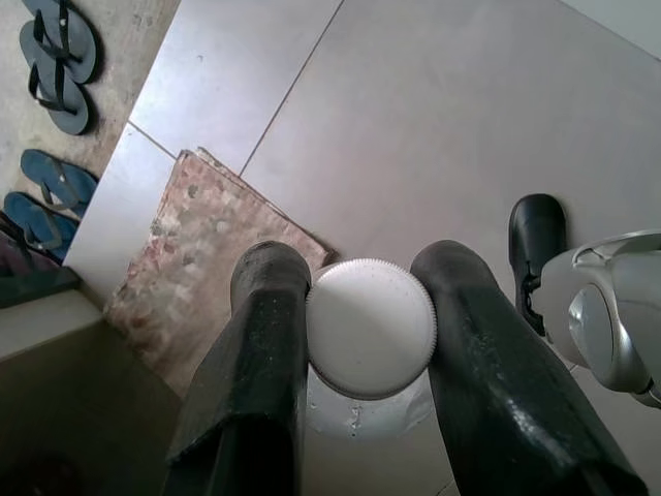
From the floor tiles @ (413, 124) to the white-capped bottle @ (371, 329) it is 23 in.
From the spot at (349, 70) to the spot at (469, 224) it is 11 in.
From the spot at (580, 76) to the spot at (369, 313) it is 24 in.
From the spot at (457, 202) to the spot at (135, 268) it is 23 in.
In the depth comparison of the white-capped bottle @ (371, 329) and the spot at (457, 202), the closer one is the white-capped bottle @ (371, 329).
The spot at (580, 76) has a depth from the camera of 21 in.
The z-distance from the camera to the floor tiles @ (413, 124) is 24 in.
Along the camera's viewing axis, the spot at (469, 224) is 24 in out.
